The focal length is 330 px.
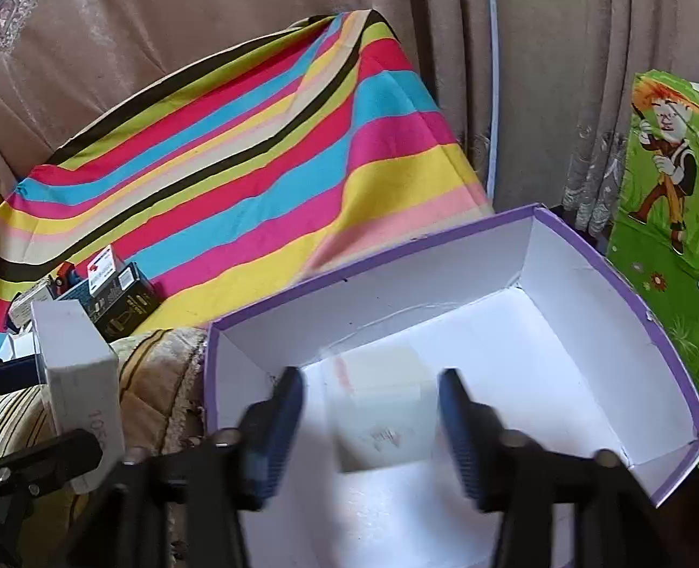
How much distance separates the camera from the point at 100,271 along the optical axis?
28.3 cm

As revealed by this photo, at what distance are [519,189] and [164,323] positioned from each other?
925mm

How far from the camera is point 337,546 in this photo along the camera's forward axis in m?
0.213

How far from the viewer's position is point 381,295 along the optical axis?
0.283 metres

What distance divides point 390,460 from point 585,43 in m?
0.945

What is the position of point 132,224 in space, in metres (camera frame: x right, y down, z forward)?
(-0.323, -0.088, 0.411)

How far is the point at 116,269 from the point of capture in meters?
0.280

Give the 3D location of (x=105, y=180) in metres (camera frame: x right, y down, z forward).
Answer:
(-0.568, -0.238, 0.587)

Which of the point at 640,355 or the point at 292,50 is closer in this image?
the point at 640,355

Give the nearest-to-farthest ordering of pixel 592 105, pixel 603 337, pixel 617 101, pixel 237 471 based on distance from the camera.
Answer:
pixel 237 471 → pixel 603 337 → pixel 617 101 → pixel 592 105

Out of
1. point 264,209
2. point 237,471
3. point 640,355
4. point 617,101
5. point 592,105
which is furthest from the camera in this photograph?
point 592,105

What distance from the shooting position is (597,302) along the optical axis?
21.4 cm

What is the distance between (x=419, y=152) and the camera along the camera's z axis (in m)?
0.271

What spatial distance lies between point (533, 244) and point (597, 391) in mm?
154

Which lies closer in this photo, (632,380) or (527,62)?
(632,380)

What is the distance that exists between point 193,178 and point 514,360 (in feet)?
1.585

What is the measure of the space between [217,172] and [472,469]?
0.469 m

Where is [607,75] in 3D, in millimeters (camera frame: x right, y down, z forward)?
(612, -514, 498)

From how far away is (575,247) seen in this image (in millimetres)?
222

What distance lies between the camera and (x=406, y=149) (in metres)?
0.268

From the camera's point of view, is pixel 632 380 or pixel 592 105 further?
pixel 592 105

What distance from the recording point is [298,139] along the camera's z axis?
1.289 ft

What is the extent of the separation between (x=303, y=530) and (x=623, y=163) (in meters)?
1.018
